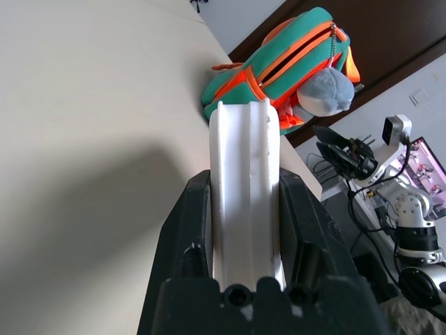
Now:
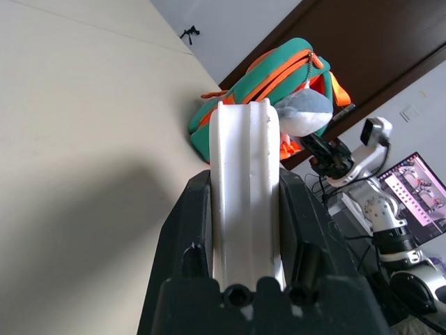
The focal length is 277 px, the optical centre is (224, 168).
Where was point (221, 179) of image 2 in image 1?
moved
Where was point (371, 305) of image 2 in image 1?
on the gripper
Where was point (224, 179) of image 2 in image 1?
moved
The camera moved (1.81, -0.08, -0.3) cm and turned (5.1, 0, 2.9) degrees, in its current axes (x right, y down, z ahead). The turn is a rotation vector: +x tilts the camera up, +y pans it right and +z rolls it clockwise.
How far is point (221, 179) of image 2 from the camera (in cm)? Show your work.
In image 1: it moved, so can't triangulate
Estimated depth ≈ 10.8 cm
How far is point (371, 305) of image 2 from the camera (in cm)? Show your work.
In image 1: it moves with the camera, so can't triangulate
Estimated depth ≈ 5.8 cm
